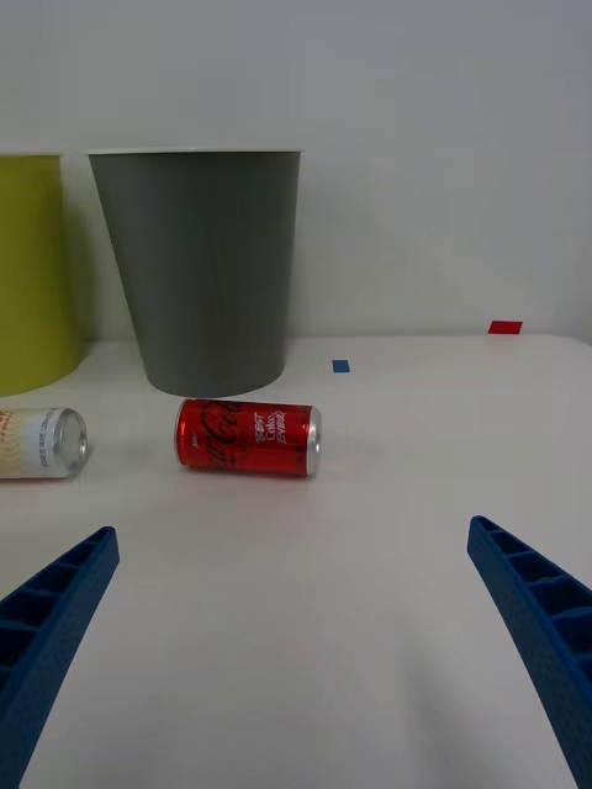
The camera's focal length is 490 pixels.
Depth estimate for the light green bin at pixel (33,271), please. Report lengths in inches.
18.8 inches

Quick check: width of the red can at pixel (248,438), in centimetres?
5.4 centimetres

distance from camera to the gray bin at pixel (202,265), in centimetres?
43.2 centimetres

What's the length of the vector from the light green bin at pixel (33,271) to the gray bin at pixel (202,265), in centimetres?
18.3 centimetres

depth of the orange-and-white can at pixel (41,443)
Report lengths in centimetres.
34.4 centimetres

